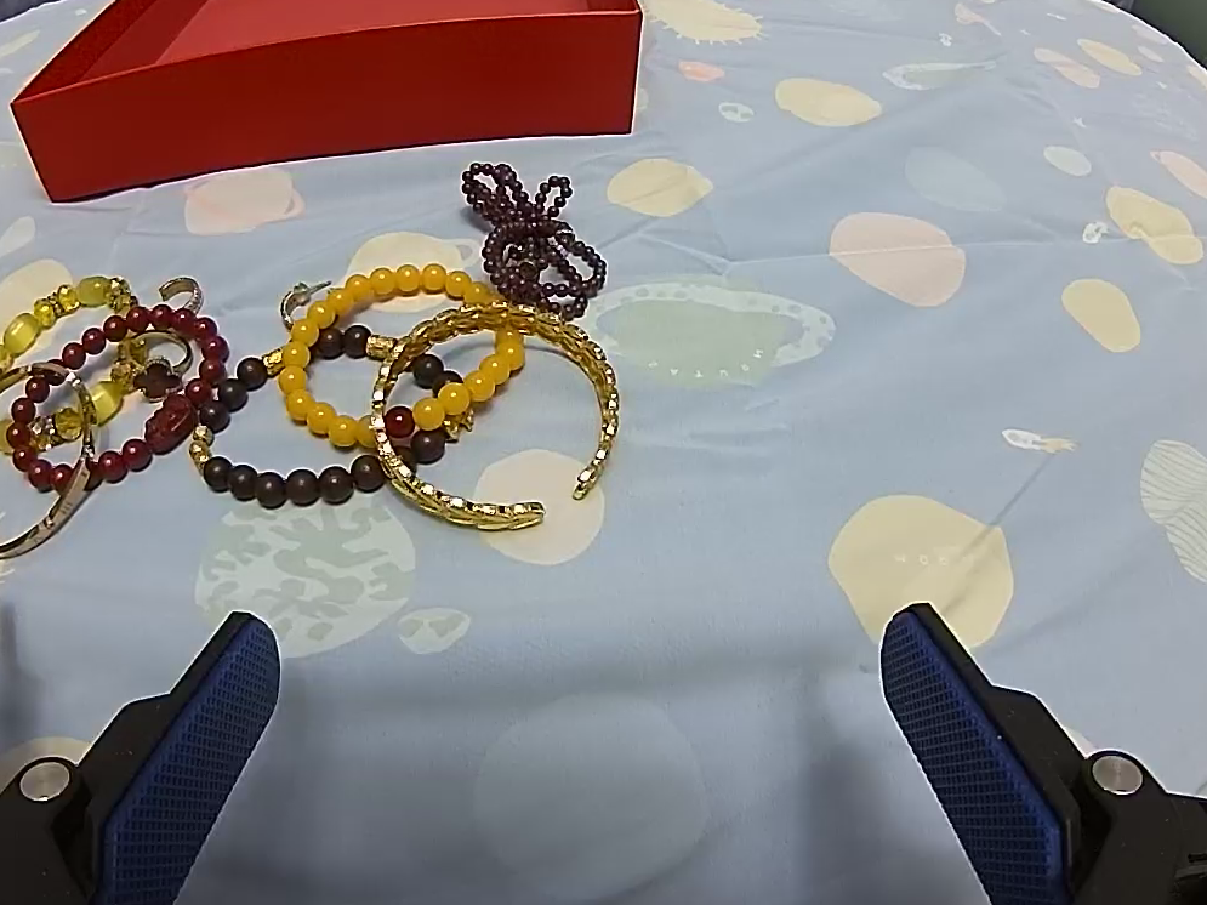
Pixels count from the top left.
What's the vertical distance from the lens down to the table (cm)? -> 14 cm
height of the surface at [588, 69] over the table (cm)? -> 3 cm
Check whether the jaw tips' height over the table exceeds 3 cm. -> no
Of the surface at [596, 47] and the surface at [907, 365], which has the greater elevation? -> the surface at [596, 47]
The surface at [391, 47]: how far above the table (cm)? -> 4 cm
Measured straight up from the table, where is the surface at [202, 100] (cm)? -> 3 cm
